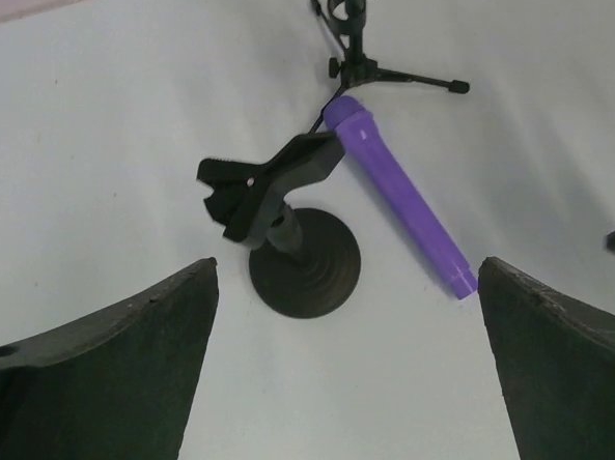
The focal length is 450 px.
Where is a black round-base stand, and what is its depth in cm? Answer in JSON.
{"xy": [305, 288], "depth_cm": 42.4}
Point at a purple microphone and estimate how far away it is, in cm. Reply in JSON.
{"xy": [347, 117], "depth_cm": 44.5}
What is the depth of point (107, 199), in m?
0.47
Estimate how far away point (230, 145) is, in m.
0.49
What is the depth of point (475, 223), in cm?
45.6
